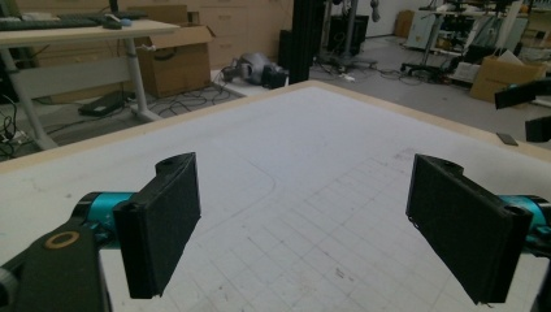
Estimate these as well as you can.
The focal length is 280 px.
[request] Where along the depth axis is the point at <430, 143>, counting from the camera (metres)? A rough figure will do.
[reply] 0.44
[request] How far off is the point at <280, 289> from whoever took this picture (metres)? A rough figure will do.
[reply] 0.22
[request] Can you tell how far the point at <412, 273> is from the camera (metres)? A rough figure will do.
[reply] 0.23
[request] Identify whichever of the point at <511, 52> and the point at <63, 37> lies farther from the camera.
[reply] point at <511, 52>
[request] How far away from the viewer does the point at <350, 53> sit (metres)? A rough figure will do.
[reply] 3.72
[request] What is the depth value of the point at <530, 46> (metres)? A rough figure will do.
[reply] 3.09
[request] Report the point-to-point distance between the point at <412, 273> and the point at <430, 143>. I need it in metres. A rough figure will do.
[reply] 0.27
